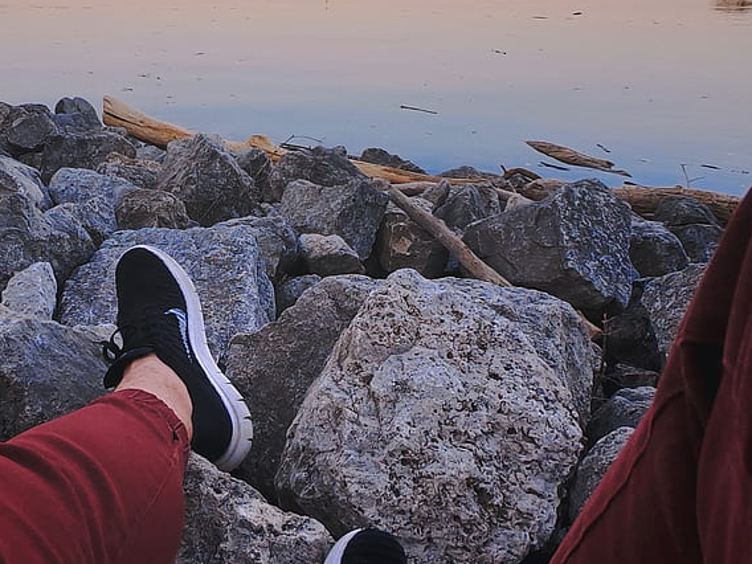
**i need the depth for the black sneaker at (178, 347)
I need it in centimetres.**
92.7 cm

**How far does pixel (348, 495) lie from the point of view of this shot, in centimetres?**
74.9 cm

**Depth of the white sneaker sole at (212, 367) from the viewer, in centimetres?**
93.1 cm

